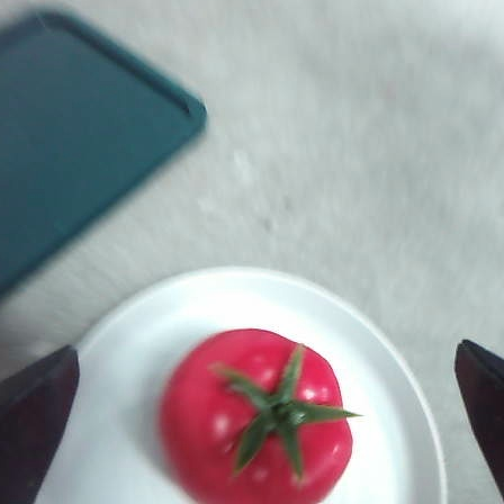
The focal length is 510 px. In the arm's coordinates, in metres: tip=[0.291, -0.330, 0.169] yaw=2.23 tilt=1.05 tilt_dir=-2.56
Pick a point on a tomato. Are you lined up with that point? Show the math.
Tomato: at (250, 437)
Where the gripper would land, going straight down: (238, 461)
Error right in the image ≈ 0.003 m
Error up in the image ≈ 0.008 m
Image right, in the arm's axes = (cos(yaw), sin(yaw)) = (cos(2.23), sin(2.23)) = (-0.612, 0.790)
Image up, in the arm's axes = (-sin(yaw), cos(yaw)) = (-0.790, -0.612)
Move = error right × image right + error up × image up = 0.003 × (-0.612, 0.790) + 0.008 × (-0.790, -0.612) = (-0.008, -0.003) m
New position = tip + move = (0.291, -0.330) + (-0.008, -0.003) = (0.283, -0.333) m
Distance to move = √((-0.008)² + (-0.003)²) = 0.009 m
Lined up (within 0.02 m)? 0.009 < 0.02, so yes
